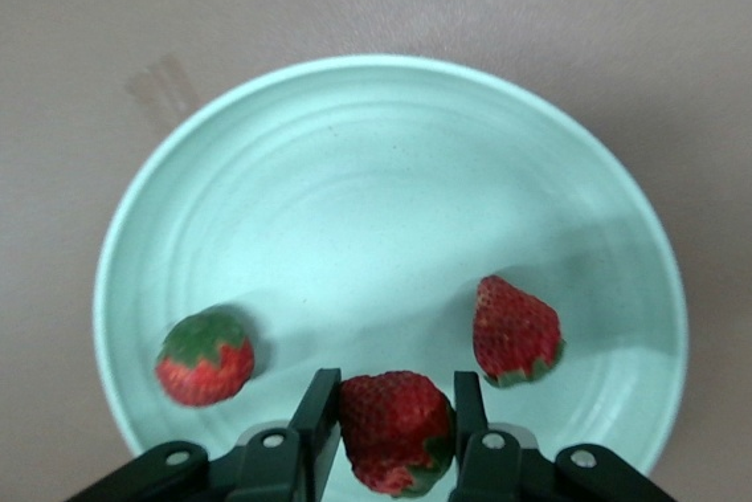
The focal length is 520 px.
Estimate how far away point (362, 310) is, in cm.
18.9
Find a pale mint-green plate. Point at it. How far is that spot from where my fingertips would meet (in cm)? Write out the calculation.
Where the fingertips would meet: at (395, 399), depth ≈ 16.4 cm
Pale mint-green plate: at (339, 199), depth ≈ 18.2 cm
Ahead = object depth − fingertip depth = 18.2 − 16.4 = 1.8 cm
Right of the fingertips ≈ -2.1 cm
Down from the fingertips ≈ -6.5 cm
Straight-line distance = √(ahead² + right² + down²) = √(1.8² + (-2.1)² + (-6.5)²) = 7.1 cm
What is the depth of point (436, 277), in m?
0.185
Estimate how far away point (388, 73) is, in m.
0.159
